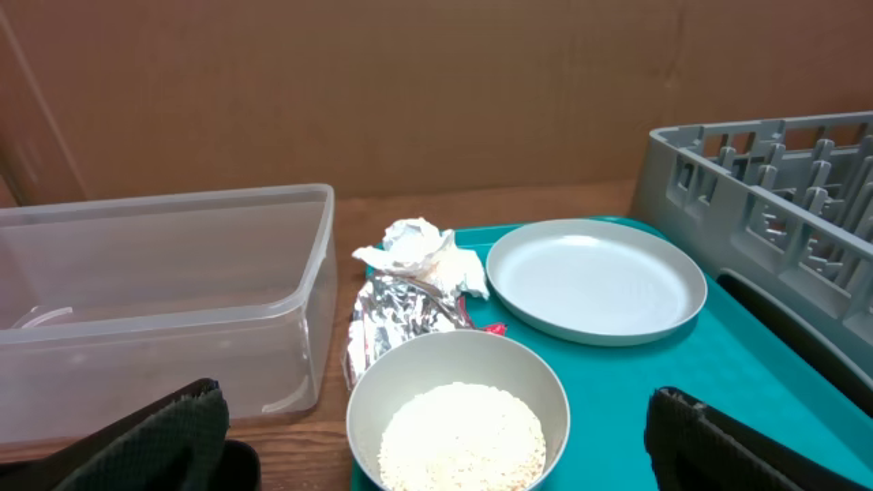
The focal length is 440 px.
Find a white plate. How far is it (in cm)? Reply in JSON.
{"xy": [595, 281], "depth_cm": 41.4}
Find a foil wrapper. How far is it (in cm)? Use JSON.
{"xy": [404, 308], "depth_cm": 32.5}
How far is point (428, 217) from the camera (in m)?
0.56
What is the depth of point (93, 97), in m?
0.56
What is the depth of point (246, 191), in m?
0.39
